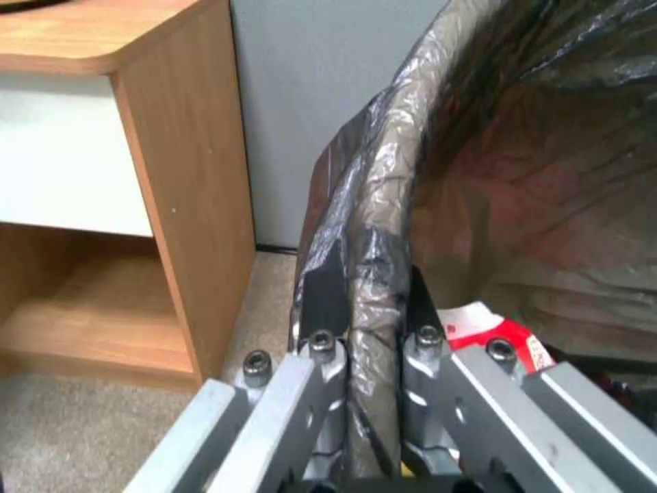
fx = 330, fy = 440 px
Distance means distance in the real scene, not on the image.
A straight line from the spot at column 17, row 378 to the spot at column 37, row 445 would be 12 centimetres long.
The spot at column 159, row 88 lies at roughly 37 centimetres from the camera.
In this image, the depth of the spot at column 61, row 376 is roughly 59 centimetres.
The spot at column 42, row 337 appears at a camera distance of 57 centimetres.
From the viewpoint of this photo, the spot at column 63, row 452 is 52 centimetres away.
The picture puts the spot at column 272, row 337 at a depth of 66 centimetres.
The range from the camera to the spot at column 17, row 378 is 58 centimetres.
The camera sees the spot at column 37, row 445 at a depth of 52 centimetres.
